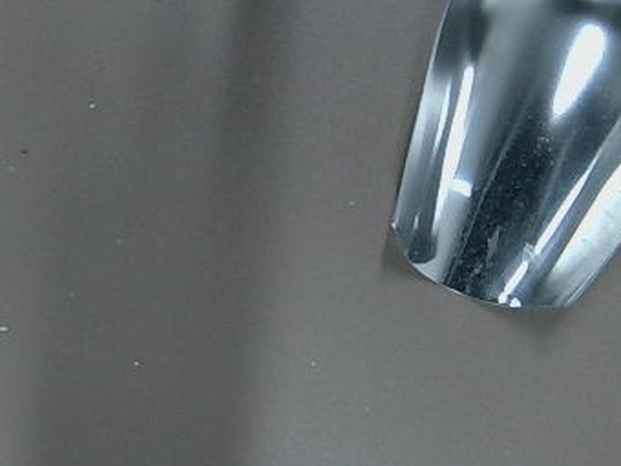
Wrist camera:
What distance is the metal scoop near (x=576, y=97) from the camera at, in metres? approximately 0.304 m
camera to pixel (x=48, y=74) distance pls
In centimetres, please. approximately 32.9 cm
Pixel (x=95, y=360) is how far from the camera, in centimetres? approximately 33.0 cm
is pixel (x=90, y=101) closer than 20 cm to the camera no
